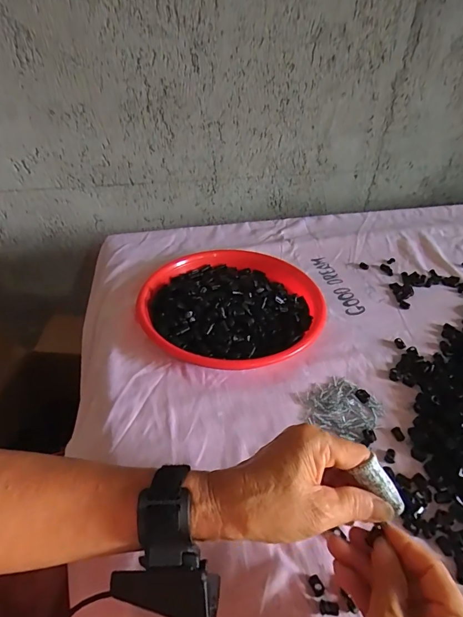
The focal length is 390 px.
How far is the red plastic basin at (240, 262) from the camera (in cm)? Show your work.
Endpoints: (135, 310), (326, 310)
True span ≈ 27.2 cm
Span in pixels = 326 − 135 = 191 px
Depth = focal length × true span ÷ span in pixels = 390 × 27.2 ÷ 191 = 55.5 cm
